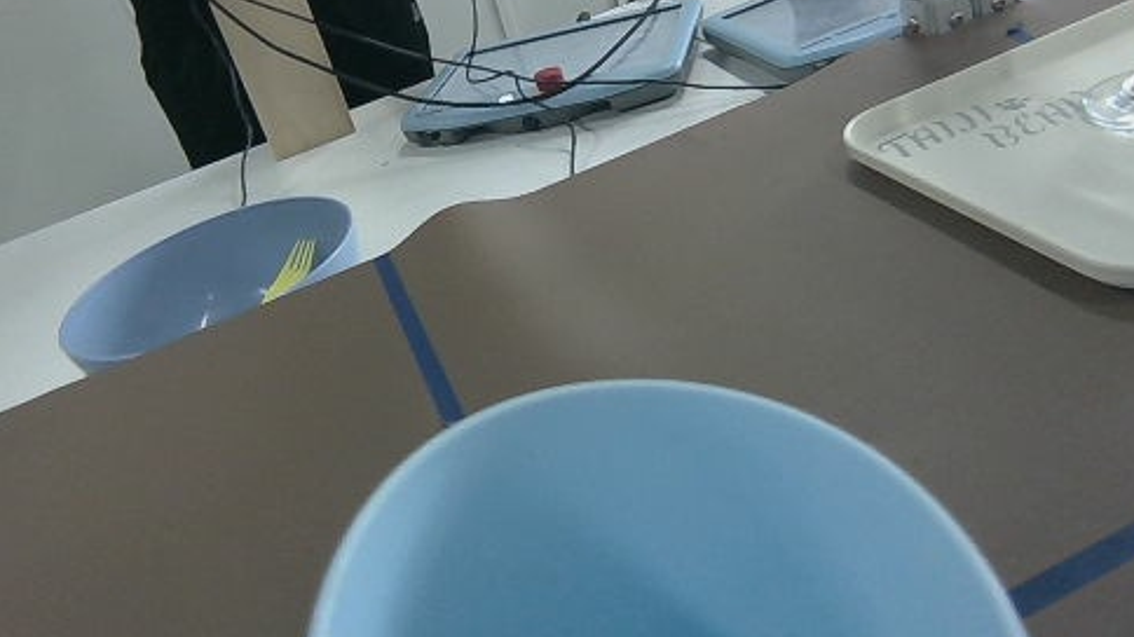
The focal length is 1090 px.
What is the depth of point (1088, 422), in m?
0.357
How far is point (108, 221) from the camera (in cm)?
117.9
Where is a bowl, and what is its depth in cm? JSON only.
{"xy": [207, 275], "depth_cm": 78.2}
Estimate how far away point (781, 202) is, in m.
0.554
